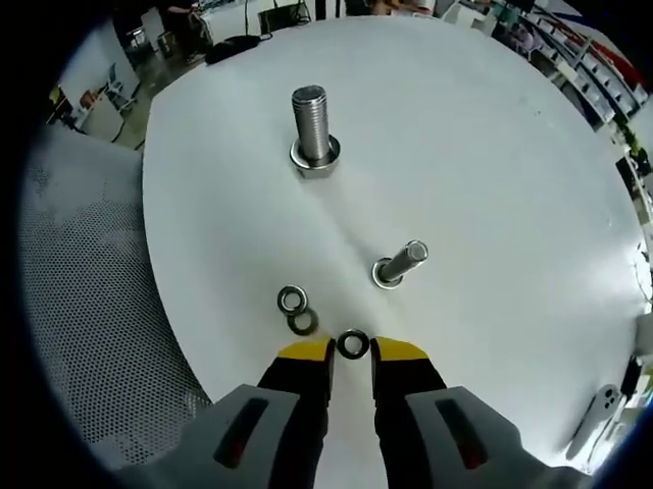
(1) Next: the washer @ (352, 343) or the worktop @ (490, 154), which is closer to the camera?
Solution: The closer one is the washer.
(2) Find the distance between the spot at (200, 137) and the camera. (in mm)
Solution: About 176 mm.
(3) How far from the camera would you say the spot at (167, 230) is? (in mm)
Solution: Close to 146 mm.
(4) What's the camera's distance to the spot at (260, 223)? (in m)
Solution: The camera is 0.146 m from the spot at (260, 223).
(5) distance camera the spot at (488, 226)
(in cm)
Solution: Approximately 14.5 cm.
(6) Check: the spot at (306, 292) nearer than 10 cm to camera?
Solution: no
